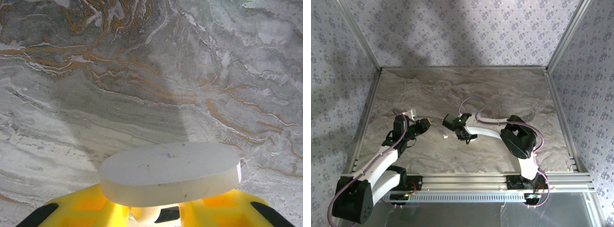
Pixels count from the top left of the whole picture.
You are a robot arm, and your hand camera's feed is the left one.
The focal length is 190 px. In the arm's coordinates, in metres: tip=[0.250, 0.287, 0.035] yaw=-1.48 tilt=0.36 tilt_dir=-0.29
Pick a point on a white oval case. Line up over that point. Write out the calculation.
White oval case: pixel (170, 172)
Spot straight below the gripper: (149, 167)
Gap right in the picture ~ 0.003 m
Gap up in the picture ~ 0.017 m (as if seen from straight overhead; perspective puts the point's pixel below the landing spot)
Picture right, in the arm's axes = (cos(yaw), sin(yaw)) = (cos(-1.48), sin(-1.48)) = (0.091, -0.996)
Picture up, in the arm's axes = (-sin(yaw), cos(yaw)) = (0.996, 0.091)
Move = gap right * picture right + gap up * picture up = 0.003 * (0.091, -0.996) + 0.017 * (0.996, 0.091) = (0.017, -0.001) m
Goal = tip + move = (0.250, 0.287) + (0.017, -0.001) = (0.267, 0.286) m
Length of the move = sqrt(0.017**2 + (-0.001)**2) = 0.017 m
Already lined up (within 0.02 m)? 0.017 < 0.02, so yes
